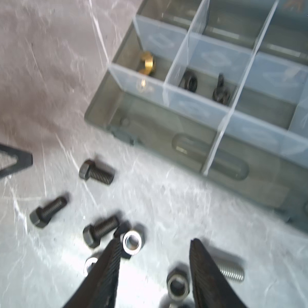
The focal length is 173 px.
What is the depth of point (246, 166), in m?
0.207
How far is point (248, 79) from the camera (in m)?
0.209
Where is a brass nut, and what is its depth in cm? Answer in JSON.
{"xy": [146, 62], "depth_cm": 23.5}
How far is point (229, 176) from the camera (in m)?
0.208
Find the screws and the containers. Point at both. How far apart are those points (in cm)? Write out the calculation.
Screws: pixel (96, 173), depth: about 22.0 cm
Containers: pixel (148, 125), depth: about 23.7 cm
Difference across the image: about 8.8 cm
Depth difference = 23.7 - 22.0 = 1.7 cm
Straight-line distance = sqrt(difference across the image^2 + depth difference^2) = sqrt(8.8^2 + 1.7^2) = 9.0 cm
